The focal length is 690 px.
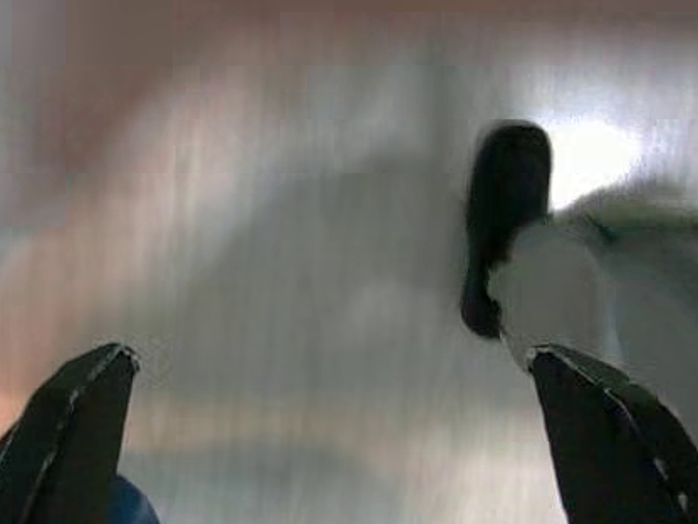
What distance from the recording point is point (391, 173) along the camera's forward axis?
24.19 inches

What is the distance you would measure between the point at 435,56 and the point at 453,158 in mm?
91

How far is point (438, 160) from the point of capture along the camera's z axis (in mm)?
612

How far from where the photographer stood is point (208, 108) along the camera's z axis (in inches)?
23.79

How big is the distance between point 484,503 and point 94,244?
0.44 meters

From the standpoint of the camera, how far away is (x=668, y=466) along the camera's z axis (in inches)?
3.27

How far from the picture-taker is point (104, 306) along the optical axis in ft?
2.11

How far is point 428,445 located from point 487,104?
0.31 metres

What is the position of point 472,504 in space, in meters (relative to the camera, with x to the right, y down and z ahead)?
(0.115, 0.228, 0.656)

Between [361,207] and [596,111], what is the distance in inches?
8.51

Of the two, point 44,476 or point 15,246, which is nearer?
point 44,476

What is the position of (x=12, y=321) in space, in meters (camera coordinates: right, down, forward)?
(-0.334, 0.059, 0.650)

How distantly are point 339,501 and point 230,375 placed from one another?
16.1 cm

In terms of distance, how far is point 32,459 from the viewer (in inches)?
2.96

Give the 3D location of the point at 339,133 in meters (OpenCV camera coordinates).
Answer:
(-0.009, -0.115, 0.610)

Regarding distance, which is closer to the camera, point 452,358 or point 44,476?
point 44,476

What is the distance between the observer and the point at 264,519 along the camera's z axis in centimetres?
66.7

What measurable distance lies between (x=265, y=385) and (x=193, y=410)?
7.6 centimetres

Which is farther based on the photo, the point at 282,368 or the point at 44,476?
the point at 282,368

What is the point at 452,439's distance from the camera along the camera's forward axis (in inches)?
25.22

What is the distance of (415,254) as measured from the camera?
626 mm
